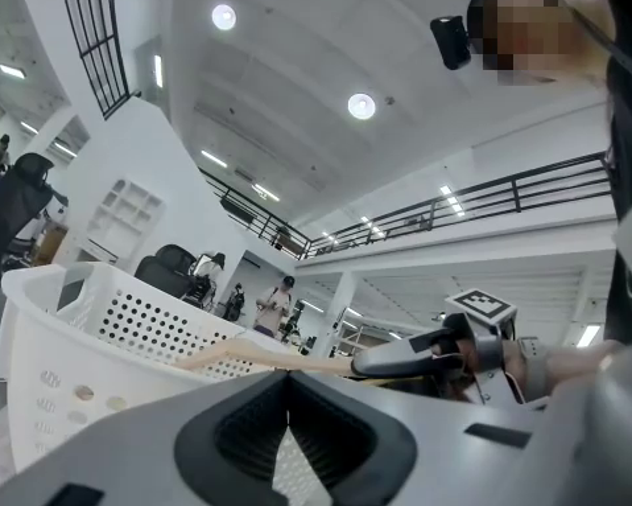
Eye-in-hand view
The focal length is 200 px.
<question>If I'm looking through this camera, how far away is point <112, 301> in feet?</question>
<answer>Approx. 0.6 ft.</answer>
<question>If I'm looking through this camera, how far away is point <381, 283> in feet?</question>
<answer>Approx. 14.4 ft.</answer>
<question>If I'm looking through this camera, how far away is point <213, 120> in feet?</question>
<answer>Approx. 18.9 ft.</answer>
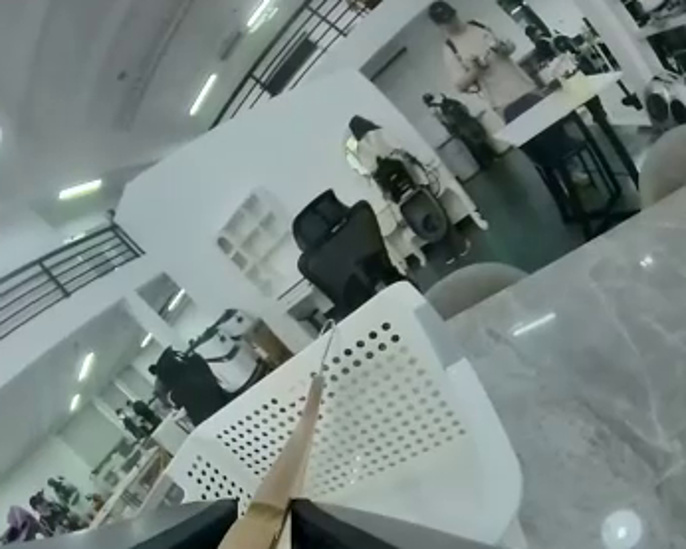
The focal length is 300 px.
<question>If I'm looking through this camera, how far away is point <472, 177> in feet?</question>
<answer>Approx. 17.1 ft.</answer>
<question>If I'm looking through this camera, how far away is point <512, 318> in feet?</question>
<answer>Approx. 1.6 ft.</answer>
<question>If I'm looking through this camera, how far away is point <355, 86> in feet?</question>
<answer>Approx. 10.6 ft.</answer>
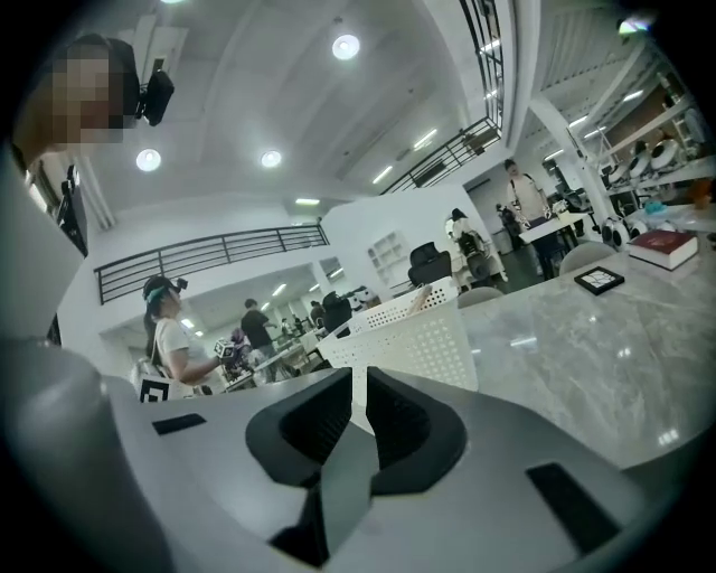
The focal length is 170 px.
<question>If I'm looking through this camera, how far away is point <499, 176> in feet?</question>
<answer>Approx. 11.6 ft.</answer>
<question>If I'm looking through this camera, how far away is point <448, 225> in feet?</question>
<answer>Approx. 10.4 ft.</answer>
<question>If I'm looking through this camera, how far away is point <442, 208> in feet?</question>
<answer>Approx. 10.5 ft.</answer>
